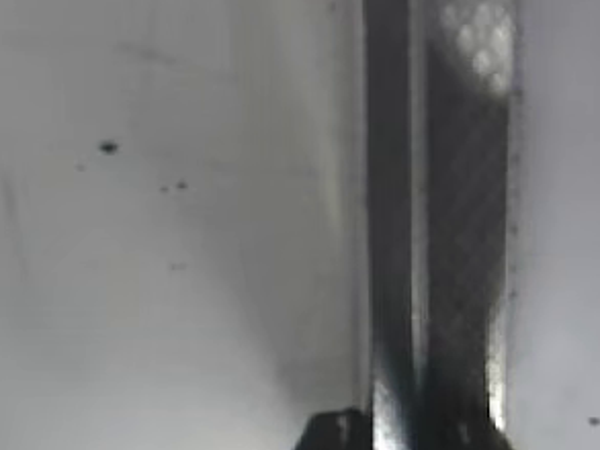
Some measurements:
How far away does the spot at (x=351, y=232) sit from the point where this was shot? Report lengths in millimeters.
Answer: The spot at (x=351, y=232) sits about 118 millimeters away.
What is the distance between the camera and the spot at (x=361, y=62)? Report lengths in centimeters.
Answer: It's roughly 10.7 centimeters from the lens.
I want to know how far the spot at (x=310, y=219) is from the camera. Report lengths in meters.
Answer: About 0.120 meters from the camera.
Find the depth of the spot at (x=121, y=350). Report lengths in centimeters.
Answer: Looks like 12.7 centimeters.
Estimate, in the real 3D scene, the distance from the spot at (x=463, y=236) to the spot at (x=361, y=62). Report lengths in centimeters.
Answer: It comes to 2.2 centimeters.
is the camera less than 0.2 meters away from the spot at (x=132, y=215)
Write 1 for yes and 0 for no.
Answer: 1
